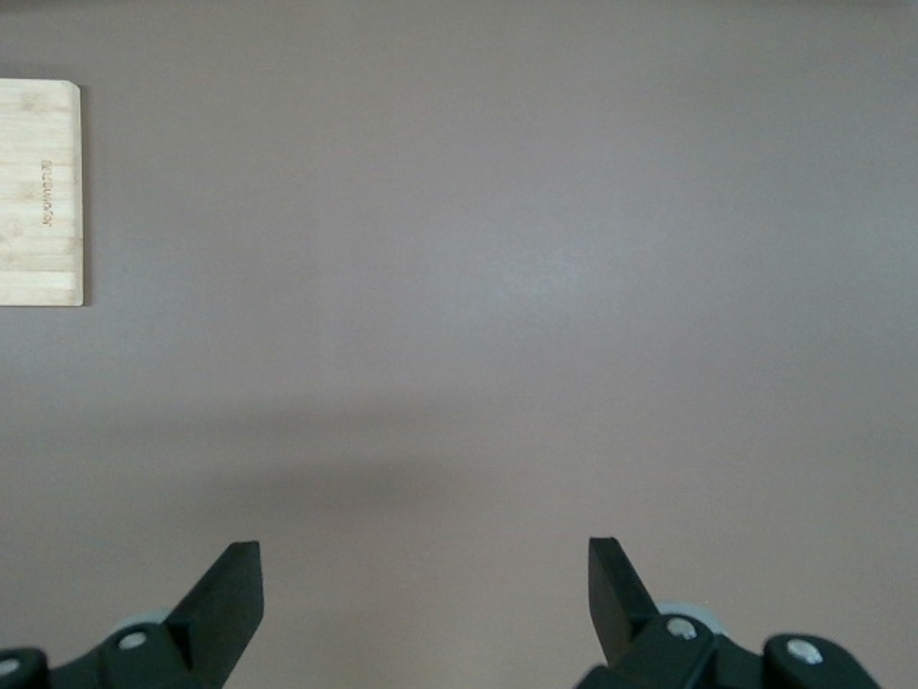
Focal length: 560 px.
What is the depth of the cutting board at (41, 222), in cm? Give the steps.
Real span ≈ 23.6 cm
Edge pixels: (41, 81), (41, 305)
Span in the image = 305 − 81 = 224 px
Distance = focal length × real span / span in the image = 560 × 23.6 / 224 = 59.0 cm
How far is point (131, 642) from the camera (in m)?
0.107
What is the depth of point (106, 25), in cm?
59.3
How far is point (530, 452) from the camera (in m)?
0.615
